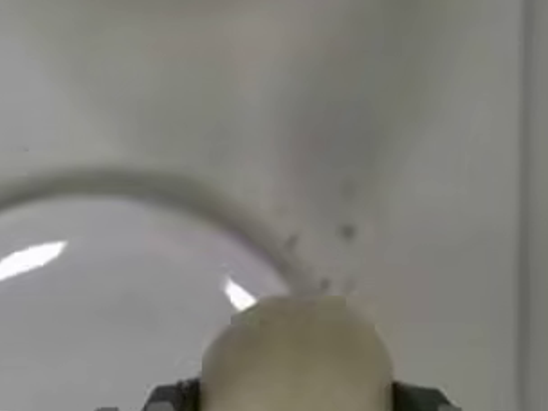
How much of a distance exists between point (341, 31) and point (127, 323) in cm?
25.1

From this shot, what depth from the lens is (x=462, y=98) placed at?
450mm

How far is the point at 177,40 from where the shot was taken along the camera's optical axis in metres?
0.400

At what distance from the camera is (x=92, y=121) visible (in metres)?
0.380

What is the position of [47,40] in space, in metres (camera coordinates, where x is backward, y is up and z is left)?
(-0.379, 0.103, 0.143)

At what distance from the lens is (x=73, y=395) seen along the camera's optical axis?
355 mm

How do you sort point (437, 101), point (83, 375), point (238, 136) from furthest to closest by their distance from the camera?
point (437, 101)
point (238, 136)
point (83, 375)

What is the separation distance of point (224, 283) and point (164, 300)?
40mm

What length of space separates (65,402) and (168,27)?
250 mm

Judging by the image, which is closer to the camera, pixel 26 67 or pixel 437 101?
pixel 26 67

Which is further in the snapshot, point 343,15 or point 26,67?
point 343,15

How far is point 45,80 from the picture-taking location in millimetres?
376

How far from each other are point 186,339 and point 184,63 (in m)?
0.182

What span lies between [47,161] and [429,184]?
26.5 cm

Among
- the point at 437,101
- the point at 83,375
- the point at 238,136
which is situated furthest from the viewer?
the point at 437,101

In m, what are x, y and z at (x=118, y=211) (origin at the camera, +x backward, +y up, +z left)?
(-0.366, -0.004, 0.097)

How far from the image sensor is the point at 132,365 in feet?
1.202

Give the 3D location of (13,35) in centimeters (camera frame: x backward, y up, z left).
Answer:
(-37.4, 10.5, 16.3)

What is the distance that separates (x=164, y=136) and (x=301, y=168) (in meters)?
0.095

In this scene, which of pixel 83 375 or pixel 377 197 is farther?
pixel 377 197

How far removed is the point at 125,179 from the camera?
375 mm

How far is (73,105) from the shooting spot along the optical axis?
14.89 inches

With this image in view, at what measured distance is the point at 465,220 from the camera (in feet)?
1.449
